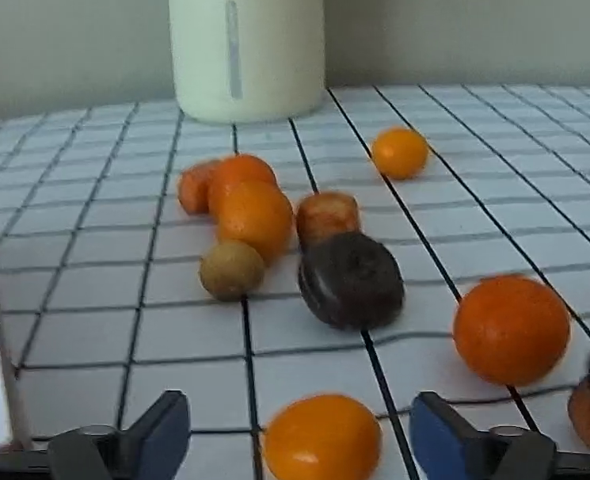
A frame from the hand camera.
Distance of the small orange located at [322, 445] relative to pixel [26, 388]? Answer: Roughly 124 millimetres.
Distance of pixel [451, 91] relative to pixel [331, 281]? Answer: Roughly 407 millimetres.
Distance of pixel [584, 467] relative to pixel [215, 203]? Answer: Roughly 243 millimetres.
